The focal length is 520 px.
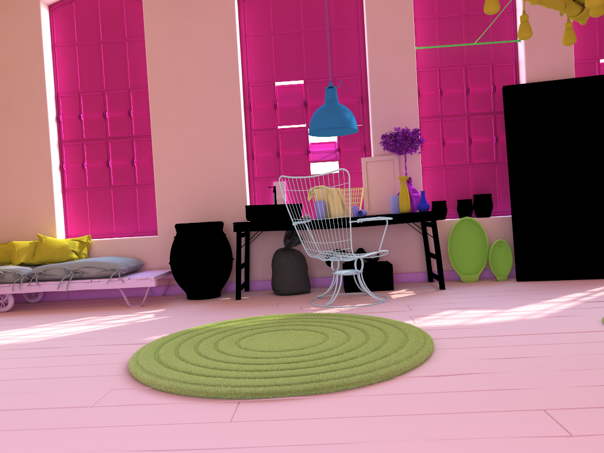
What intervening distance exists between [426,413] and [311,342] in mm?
1194

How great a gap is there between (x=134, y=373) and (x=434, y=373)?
1630 mm

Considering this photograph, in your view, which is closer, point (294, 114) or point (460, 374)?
point (460, 374)

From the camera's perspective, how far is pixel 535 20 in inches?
234

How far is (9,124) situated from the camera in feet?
20.5

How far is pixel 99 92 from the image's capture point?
6407 mm

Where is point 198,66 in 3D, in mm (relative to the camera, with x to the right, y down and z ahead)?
(-1213, -1948, 6132)

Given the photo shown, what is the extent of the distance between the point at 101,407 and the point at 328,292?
10.0 ft

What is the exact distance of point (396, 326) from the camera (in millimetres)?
3610

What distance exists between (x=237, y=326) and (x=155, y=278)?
6.19 feet

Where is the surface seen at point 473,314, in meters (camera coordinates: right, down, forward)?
(1.34, 0.64, 4.09)

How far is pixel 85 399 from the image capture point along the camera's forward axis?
259cm

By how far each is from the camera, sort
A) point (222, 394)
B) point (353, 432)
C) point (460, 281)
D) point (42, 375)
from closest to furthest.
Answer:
point (353, 432)
point (222, 394)
point (42, 375)
point (460, 281)

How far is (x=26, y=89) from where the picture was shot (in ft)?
20.5

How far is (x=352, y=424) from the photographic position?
210 centimetres

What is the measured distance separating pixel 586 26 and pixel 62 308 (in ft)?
22.2

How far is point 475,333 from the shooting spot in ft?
11.4

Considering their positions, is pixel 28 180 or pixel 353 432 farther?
pixel 28 180

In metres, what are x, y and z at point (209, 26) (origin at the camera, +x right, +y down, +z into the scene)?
(-1.08, -2.40, 6.11)

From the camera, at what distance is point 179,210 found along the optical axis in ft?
20.3

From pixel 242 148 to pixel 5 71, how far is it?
3001mm

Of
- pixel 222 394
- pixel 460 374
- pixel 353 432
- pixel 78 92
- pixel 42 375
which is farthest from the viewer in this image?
pixel 78 92

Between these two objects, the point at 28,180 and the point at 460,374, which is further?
the point at 28,180
